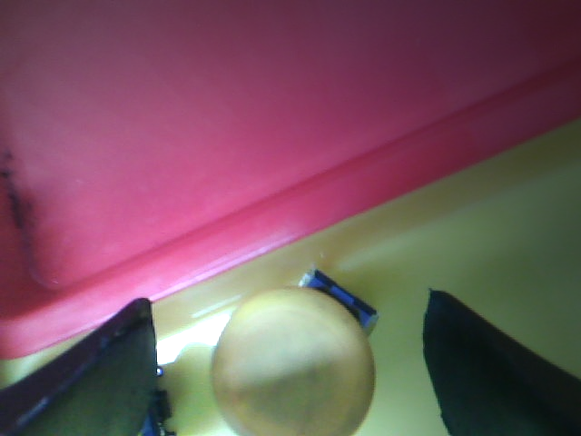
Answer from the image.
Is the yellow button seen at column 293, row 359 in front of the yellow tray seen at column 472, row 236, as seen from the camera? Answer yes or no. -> yes
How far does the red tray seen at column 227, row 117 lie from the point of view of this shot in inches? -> The red tray seen at column 227, row 117 sits about 7.7 in away.
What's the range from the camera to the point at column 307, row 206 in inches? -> 6.0 in from the camera.
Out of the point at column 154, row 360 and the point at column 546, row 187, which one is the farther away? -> The point at column 546, row 187 is the more distant one.
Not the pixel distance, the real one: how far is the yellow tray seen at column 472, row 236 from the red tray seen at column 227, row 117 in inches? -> It's about 4.4 in.
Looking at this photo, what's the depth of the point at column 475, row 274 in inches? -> That's 6.6 in.
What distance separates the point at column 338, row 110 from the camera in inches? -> Close to 7.3 in.
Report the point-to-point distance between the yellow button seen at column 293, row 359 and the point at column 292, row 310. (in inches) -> They're about 0.4 in apart.
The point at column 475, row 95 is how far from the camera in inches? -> Looks like 7.0 in.
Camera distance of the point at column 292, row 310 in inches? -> Maybe 4.0 in.
